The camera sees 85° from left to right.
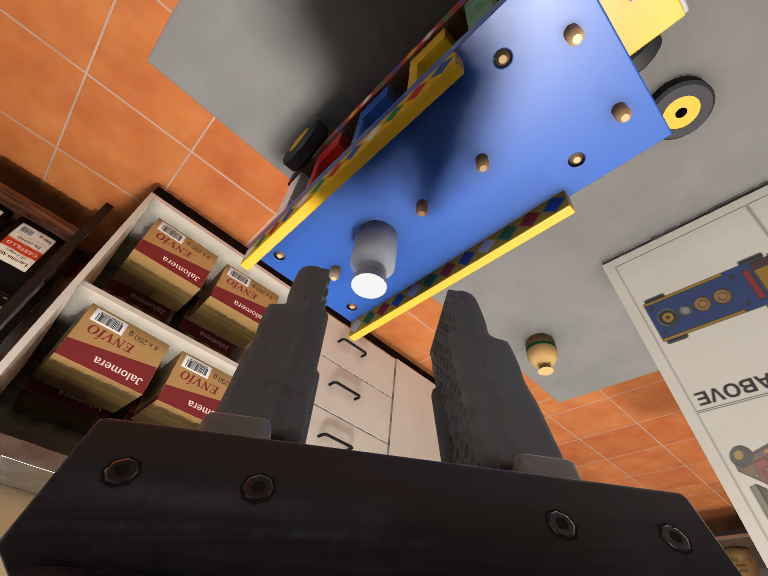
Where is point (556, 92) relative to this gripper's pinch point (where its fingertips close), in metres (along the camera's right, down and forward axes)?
(0.073, -0.091, 0.023)

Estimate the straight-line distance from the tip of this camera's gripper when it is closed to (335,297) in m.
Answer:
0.13

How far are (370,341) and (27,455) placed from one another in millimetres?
1208

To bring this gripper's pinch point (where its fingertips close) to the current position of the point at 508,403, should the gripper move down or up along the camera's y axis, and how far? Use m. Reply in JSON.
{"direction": "down", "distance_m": 0.018}

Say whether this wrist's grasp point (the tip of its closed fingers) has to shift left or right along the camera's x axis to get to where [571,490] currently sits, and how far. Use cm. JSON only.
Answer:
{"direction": "right", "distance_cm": 3.0}

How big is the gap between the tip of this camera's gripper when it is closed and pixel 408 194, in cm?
8.7

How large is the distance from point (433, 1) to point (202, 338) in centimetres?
152.3

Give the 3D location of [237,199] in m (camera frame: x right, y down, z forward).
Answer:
(-0.494, -0.299, 1.410)

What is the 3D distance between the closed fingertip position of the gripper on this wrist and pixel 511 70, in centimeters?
11.3

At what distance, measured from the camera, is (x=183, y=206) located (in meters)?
1.43

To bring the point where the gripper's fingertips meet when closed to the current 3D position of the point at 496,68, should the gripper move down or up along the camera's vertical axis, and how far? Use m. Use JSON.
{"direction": "up", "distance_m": 0.099}

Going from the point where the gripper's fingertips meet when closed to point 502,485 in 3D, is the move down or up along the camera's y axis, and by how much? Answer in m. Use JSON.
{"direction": "down", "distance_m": 0.022}

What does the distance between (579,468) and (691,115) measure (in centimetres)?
283.6

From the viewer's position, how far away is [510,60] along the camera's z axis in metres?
0.17

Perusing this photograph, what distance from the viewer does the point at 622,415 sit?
84.23 inches

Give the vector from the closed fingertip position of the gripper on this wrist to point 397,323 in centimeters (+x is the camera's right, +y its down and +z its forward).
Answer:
(5.8, 14.3, 163.6)

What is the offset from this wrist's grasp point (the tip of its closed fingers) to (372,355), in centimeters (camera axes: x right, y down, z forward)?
(-4.6, 26.4, 153.4)

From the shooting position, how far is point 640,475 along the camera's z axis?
8.553 ft

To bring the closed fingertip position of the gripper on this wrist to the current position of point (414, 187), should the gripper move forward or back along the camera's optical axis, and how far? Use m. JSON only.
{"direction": "forward", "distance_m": 0.061}

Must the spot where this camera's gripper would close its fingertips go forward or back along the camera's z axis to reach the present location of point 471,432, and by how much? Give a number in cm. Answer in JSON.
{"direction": "back", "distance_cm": 6.0}
